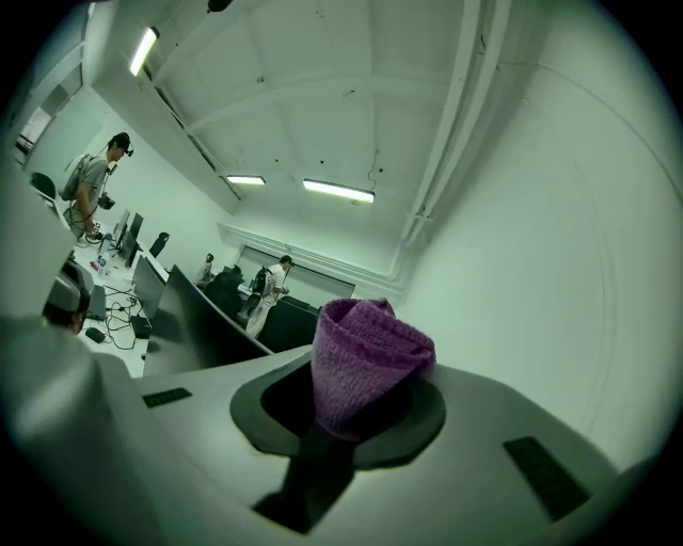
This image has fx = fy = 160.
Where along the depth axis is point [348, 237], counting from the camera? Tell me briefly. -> Measured from the camera, point [348, 237] is 12.5 feet away.
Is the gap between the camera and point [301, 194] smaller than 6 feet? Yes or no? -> no
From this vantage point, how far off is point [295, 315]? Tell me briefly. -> Relative to the camera, point [295, 315] sits at a depth of 5.3 feet.
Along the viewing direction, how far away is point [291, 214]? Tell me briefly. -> Measured from the camera, point [291, 214] is 13.9 feet away.
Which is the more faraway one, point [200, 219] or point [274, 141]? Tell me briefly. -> As for point [200, 219] and point [274, 141], the farther away is point [200, 219].
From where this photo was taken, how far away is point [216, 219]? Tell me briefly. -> Point [216, 219] has a depth from the camera of 13.9 feet.
